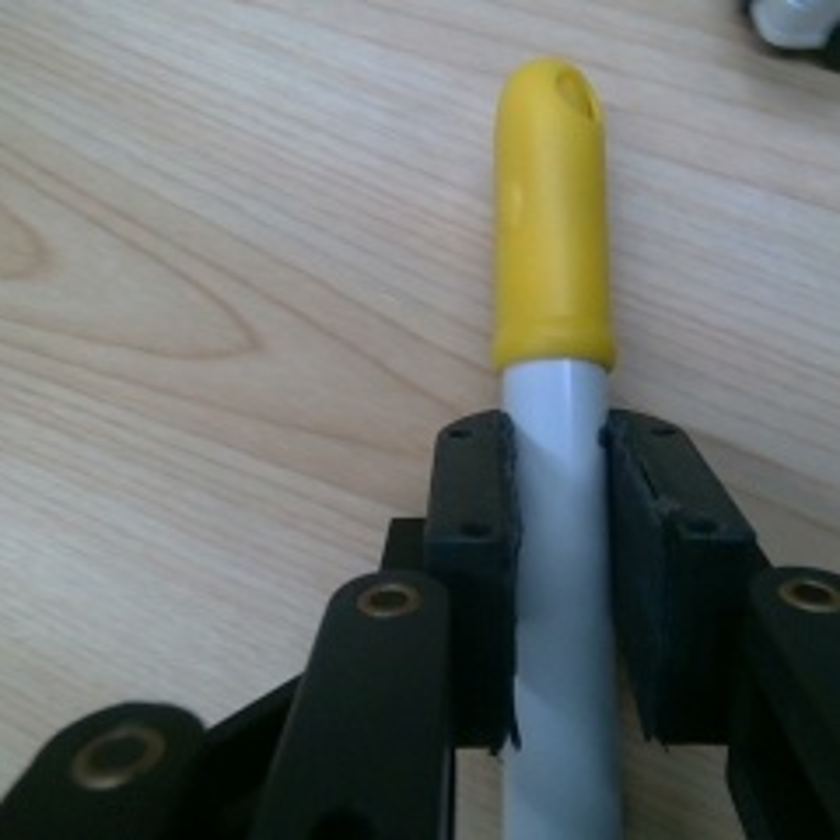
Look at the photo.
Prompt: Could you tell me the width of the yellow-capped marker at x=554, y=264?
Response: ~1.3 cm.

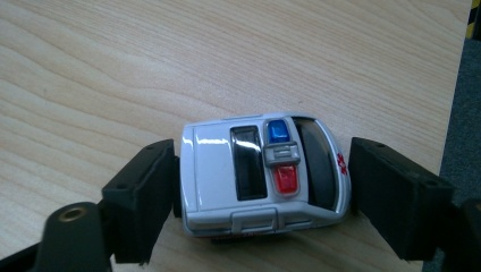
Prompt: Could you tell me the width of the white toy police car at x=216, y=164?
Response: ~5.1 cm.

